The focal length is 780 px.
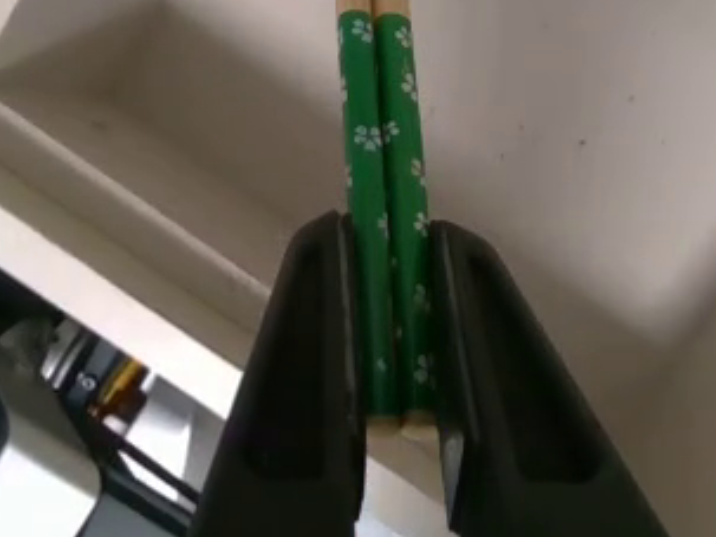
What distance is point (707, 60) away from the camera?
402mm

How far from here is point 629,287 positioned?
42.0 centimetres

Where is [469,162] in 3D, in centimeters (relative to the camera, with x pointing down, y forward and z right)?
(-5.6, 40.5, 5.7)

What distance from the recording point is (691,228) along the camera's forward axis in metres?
0.416

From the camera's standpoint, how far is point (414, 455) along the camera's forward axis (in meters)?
0.242

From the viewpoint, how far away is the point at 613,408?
0.426 m

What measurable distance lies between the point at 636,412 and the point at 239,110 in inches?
10.26

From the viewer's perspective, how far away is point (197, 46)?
1.294ft

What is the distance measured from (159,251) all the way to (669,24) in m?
0.286

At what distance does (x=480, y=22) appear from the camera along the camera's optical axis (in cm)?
39.4

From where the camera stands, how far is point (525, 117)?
0.403 meters

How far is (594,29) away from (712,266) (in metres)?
0.139

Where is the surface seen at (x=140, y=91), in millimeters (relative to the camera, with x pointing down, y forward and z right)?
(-92, 398, -114)

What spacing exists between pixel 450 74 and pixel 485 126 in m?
0.032

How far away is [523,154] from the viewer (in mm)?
406

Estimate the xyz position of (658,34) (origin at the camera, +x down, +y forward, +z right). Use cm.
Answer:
(-12.0, 39.9, 15.2)
